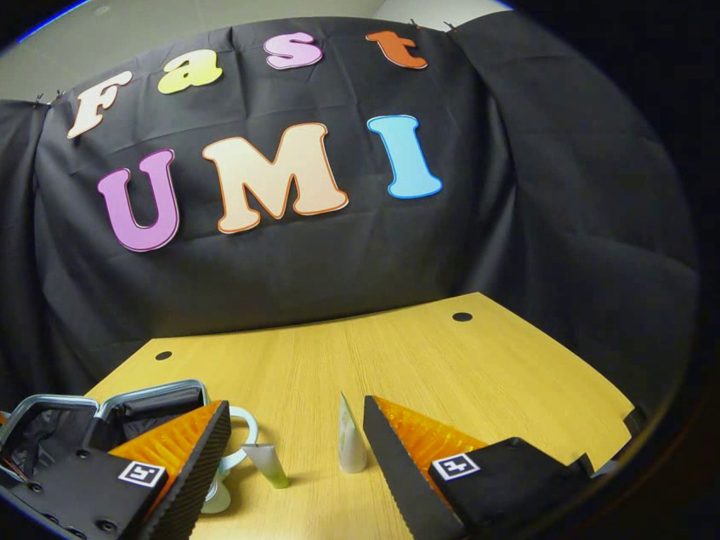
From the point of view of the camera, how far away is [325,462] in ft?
0.929

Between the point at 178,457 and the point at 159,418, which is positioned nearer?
the point at 178,457

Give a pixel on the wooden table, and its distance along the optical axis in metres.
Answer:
(429, 370), 0.490 metres

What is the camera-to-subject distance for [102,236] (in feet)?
1.770

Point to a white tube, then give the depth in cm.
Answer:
[350, 446], 24.8 cm

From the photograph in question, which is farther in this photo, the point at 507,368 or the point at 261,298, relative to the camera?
the point at 261,298

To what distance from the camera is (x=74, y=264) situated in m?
0.507

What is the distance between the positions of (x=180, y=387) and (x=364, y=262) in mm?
566

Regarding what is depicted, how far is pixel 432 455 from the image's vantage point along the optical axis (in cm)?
8.5

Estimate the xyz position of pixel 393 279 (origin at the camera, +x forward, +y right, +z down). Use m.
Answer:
(0.781, 0.096, 0.029)

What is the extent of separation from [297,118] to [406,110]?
0.338m

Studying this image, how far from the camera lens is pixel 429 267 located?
2.633ft

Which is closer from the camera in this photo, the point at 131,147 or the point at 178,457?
the point at 178,457

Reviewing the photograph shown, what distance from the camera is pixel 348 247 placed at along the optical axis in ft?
2.409

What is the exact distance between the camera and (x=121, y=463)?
4.2 cm

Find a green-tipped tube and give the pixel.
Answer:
(268, 465)

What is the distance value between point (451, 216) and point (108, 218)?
3.408 feet

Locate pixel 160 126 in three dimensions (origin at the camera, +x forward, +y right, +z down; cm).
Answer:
(55.0, -55.6, -51.9)

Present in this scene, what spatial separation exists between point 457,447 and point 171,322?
828 mm

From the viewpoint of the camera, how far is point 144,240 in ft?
1.893
